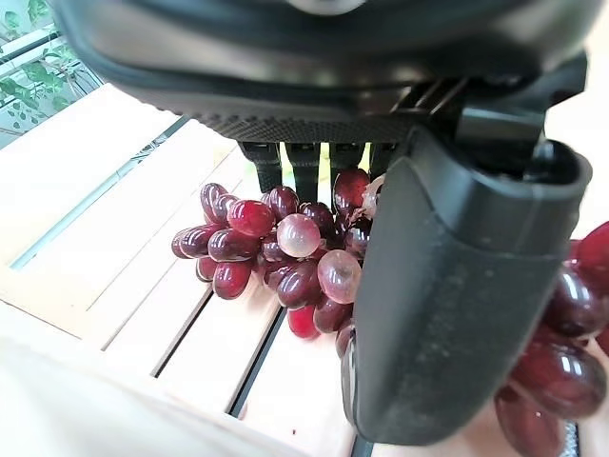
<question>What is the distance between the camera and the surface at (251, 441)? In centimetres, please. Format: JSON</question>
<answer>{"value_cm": 13.0}</answer>
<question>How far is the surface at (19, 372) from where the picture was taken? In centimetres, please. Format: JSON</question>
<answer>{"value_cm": 13.4}</answer>
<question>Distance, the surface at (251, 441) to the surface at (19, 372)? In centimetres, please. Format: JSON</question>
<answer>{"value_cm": 11.3}</answer>
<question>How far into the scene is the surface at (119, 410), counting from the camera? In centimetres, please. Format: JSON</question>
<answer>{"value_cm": 13.0}</answer>
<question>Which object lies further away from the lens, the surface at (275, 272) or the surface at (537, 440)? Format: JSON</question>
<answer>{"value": "surface at (275, 272)"}</answer>
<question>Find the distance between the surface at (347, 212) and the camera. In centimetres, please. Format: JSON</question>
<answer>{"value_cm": 14.5}</answer>
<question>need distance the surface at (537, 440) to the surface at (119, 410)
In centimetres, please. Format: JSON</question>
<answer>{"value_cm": 16.5}</answer>
